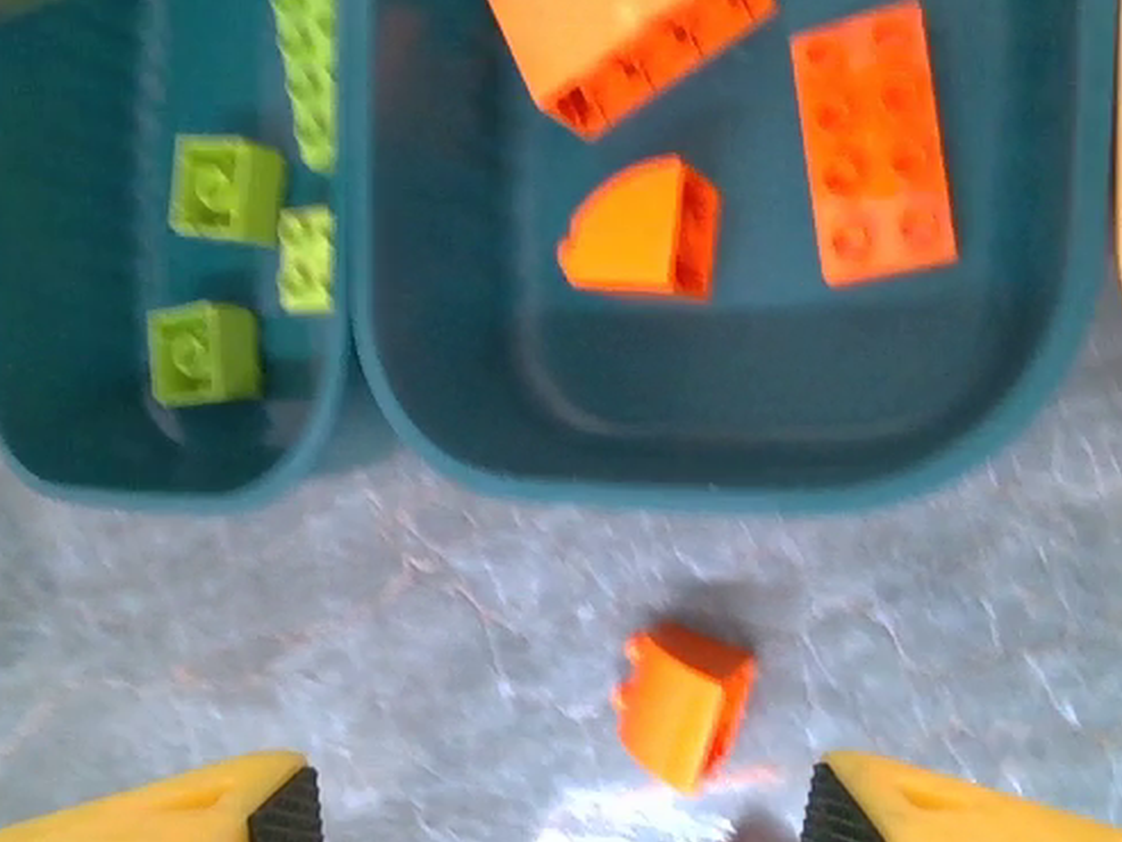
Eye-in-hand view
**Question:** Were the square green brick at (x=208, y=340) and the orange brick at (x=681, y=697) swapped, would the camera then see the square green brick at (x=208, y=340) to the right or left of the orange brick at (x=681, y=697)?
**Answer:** right

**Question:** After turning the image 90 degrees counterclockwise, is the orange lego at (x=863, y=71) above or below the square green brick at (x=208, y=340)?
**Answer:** above

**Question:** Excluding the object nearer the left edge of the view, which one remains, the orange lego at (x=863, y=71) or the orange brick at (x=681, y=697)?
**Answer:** the orange lego

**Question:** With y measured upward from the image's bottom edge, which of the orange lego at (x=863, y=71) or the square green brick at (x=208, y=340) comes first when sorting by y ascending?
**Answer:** the square green brick

